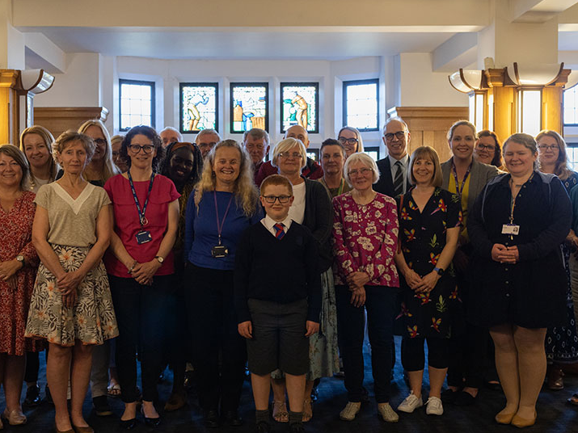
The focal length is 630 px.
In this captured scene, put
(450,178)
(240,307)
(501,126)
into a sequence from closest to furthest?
1. (240,307)
2. (450,178)
3. (501,126)

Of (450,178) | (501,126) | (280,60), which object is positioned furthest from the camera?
(280,60)

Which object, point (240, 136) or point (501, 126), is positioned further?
point (240, 136)

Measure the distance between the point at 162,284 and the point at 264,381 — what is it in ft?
2.49

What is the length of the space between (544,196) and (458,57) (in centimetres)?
548

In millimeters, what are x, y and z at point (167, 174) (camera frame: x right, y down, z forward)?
(-745, -260, 3852)

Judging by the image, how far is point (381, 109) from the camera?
10.4 meters

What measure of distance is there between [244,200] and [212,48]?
21.0 ft

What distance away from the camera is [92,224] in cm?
327

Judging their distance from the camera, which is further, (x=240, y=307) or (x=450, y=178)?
(x=450, y=178)

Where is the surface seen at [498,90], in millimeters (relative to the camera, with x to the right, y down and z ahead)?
(2123, -1285, 6518)

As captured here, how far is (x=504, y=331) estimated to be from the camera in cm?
363

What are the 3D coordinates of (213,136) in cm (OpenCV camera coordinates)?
(-59, -63, 493)

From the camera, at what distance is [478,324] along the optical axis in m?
3.61

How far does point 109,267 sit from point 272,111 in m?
7.86

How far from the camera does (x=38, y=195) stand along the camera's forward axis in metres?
3.24

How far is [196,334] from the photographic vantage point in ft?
11.3

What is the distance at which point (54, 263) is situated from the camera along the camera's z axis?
3.15 metres

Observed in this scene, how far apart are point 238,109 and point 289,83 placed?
0.99m

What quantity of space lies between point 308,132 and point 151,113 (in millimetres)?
2704

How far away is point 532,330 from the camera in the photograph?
3.54 m

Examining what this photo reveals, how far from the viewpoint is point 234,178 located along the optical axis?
11.3 feet

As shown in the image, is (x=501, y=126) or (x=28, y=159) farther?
(x=501, y=126)
